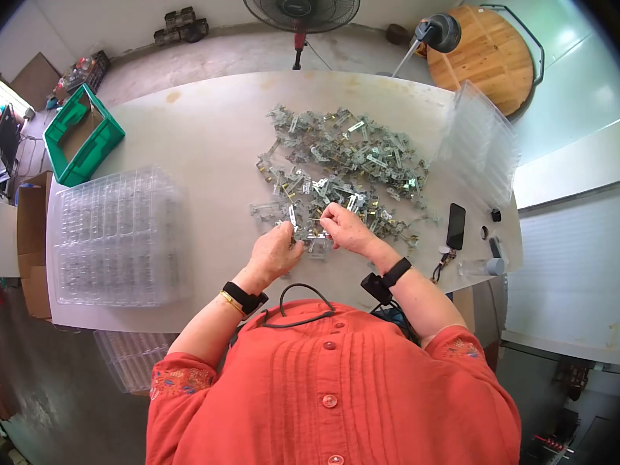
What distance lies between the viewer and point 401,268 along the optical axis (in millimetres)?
411

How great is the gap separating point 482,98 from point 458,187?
444 millimetres

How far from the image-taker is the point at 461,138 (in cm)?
68.4

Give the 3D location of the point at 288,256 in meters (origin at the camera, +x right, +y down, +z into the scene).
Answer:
(-0.038, 0.044, 0.435)

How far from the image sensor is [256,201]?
2.239ft

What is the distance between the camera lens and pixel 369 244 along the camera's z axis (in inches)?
17.11

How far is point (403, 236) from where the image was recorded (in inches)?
29.59

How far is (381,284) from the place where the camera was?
0.435 metres

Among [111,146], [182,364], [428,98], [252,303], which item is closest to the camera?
[182,364]

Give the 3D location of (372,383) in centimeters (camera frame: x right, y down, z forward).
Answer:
(5.7, 13.3, 17.6)

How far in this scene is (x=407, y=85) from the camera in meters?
0.881

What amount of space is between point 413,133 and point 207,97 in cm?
78.1

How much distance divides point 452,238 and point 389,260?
53.1cm

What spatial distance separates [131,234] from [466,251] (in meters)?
1.066

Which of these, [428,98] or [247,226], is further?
[428,98]

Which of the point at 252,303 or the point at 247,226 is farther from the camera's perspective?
the point at 247,226

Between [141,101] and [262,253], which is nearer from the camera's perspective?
[262,253]

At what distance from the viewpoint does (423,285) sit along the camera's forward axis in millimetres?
379

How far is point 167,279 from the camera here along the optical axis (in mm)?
491

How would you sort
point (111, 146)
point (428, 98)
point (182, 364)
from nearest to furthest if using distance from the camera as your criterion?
1. point (182, 364)
2. point (111, 146)
3. point (428, 98)

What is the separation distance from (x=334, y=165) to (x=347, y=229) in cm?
33.8

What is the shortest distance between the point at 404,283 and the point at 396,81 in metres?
0.925

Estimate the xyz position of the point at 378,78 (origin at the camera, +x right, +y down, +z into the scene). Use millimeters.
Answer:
(304, -668, 848)
